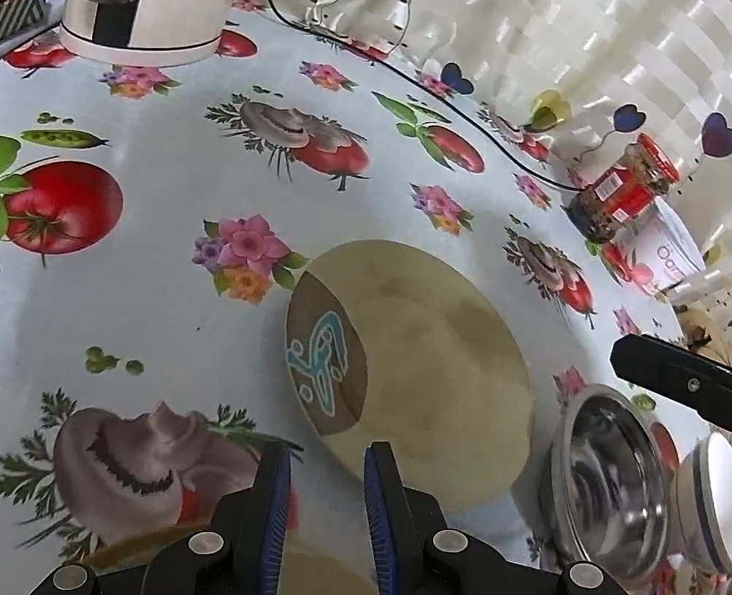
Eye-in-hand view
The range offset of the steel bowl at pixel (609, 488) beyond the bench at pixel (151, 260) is 5.7 centimetres.
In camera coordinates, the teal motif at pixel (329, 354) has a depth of 19.9 centimetres.
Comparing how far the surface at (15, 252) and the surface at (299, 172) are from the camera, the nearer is the surface at (15, 252).
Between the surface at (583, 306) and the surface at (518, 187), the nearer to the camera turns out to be the surface at (583, 306).
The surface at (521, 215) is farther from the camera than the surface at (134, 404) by 25.1 centimetres.
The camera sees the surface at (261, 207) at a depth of 24.9 centimetres.
